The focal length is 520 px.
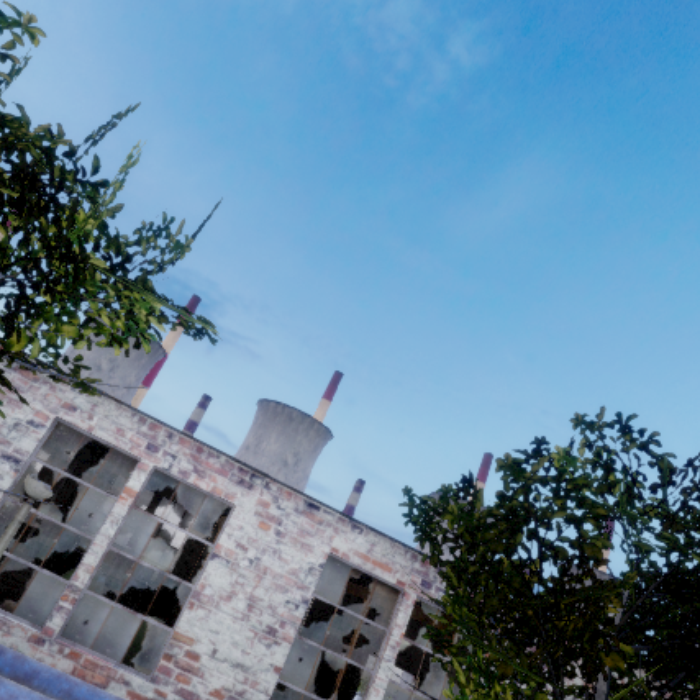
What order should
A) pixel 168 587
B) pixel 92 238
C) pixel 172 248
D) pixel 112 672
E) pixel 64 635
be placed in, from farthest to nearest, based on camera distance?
pixel 168 587 → pixel 64 635 → pixel 112 672 → pixel 172 248 → pixel 92 238

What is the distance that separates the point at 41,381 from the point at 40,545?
12.7 m

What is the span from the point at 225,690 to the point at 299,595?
196 cm

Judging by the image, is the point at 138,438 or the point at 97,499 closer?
the point at 138,438

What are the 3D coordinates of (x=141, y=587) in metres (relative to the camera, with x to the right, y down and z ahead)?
(-8.03, 9.15, 19.28)

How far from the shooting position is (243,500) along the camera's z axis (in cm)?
981

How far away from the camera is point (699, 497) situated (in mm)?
5716

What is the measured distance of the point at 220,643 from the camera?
29.4 ft

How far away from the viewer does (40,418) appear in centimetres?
908

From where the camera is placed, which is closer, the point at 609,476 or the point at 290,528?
the point at 609,476

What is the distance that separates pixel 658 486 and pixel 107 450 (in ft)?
49.2

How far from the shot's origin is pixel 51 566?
1823 centimetres

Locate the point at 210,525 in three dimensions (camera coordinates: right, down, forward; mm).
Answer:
(-5741, 7191, 20764)

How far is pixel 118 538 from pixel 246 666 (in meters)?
22.7

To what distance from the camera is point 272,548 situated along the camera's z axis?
973 cm

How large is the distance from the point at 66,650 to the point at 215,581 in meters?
2.57

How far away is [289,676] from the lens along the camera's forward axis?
1703cm

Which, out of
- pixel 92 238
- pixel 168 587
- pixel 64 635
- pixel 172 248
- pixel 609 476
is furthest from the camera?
pixel 168 587

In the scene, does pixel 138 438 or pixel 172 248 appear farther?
pixel 138 438

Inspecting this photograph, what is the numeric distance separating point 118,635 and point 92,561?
25.0 feet

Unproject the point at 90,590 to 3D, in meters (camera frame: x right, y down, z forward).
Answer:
(-4.53, 4.21, 8.69)

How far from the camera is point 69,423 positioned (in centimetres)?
932

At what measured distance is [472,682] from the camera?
587 centimetres
